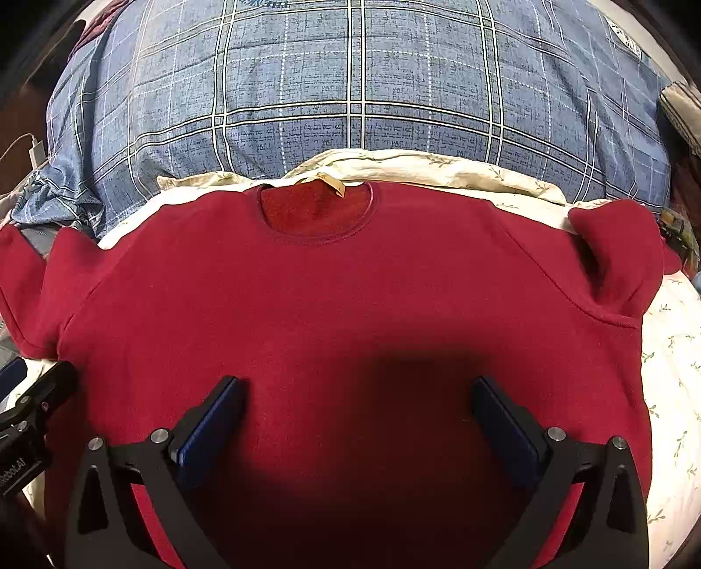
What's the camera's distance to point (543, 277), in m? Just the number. 0.136
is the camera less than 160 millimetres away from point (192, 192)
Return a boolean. False
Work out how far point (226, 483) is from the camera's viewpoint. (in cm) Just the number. 7.4
